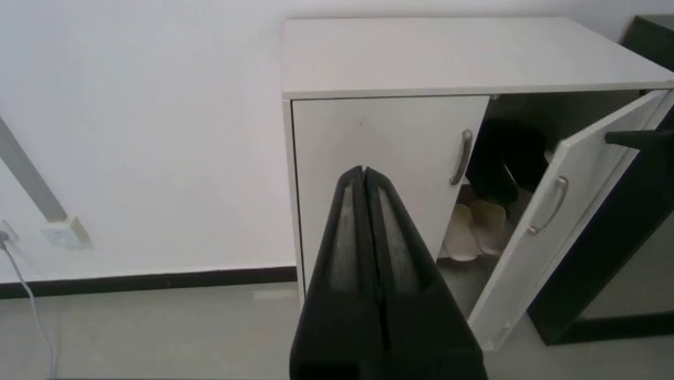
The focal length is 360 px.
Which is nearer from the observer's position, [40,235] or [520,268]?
[520,268]

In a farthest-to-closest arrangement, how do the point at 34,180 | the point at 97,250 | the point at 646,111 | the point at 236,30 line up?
1. the point at 97,250
2. the point at 34,180
3. the point at 236,30
4. the point at 646,111

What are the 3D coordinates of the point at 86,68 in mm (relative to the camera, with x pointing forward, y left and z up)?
(660, 458, 223)

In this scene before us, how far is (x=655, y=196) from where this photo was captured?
0.663 m

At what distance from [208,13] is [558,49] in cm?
56.5

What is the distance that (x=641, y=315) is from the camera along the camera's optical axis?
993 millimetres

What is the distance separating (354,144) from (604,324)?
0.985m

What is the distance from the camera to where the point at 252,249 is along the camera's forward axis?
1025 mm

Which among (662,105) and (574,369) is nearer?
(662,105)

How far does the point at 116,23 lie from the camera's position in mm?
619

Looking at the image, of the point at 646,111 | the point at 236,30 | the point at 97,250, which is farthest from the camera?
the point at 97,250

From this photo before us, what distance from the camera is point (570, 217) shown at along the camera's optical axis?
613mm

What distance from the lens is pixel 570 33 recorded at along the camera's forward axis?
61.2 cm

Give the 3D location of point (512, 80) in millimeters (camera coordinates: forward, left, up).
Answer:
(461, -222, 138)

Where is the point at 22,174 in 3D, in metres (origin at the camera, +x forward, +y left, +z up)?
(0.774, 0.678, 0.033)

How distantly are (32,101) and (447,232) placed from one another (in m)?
0.885

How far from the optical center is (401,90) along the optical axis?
43.3cm

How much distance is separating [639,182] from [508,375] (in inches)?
23.51

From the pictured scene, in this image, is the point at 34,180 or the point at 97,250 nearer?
the point at 34,180

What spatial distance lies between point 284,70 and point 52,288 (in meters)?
1.061

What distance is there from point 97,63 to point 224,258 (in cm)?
58.1

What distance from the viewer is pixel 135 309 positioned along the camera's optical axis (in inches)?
41.25

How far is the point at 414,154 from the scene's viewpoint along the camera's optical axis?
49.9cm
